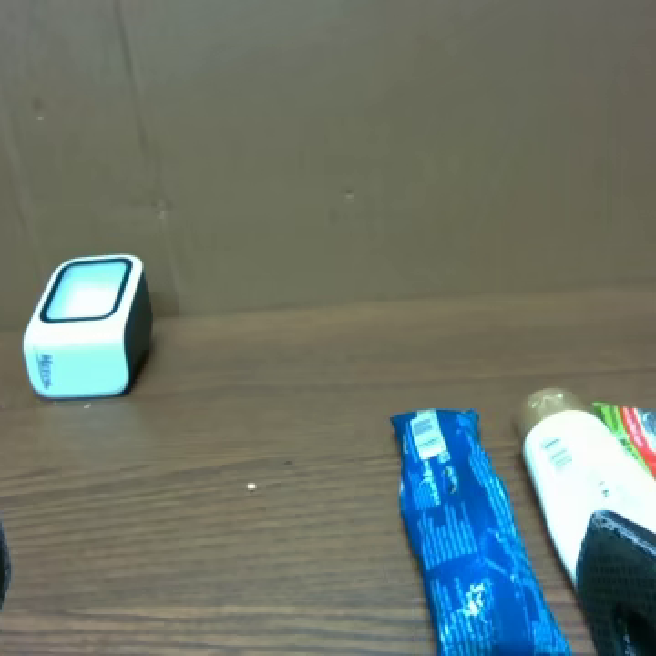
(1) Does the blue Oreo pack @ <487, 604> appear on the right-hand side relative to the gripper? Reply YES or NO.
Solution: YES
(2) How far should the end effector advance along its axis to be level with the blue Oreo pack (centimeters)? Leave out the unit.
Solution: 10.8
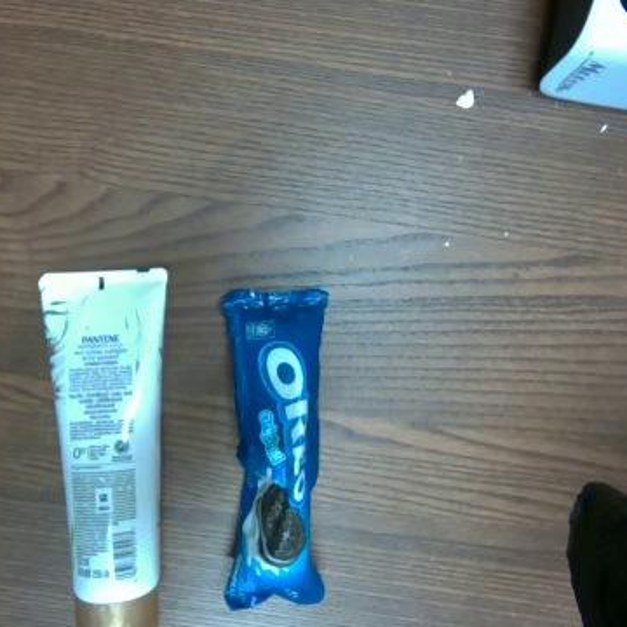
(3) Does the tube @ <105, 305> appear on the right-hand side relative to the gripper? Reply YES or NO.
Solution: NO
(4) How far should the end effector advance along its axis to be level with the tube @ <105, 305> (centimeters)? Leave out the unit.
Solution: 23.6
